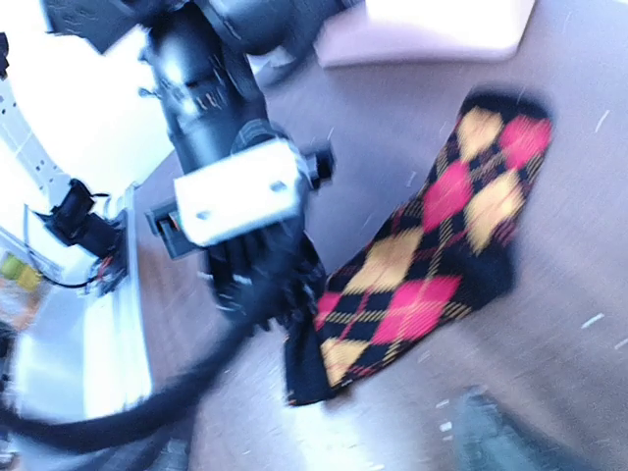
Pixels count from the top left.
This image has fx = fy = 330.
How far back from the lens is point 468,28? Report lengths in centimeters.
25.5cm
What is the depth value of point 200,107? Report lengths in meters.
0.154m
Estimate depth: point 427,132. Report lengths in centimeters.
26.5cm
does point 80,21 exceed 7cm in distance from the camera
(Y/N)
Y
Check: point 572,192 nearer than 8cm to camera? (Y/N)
N
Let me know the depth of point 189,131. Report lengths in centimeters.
15.8cm
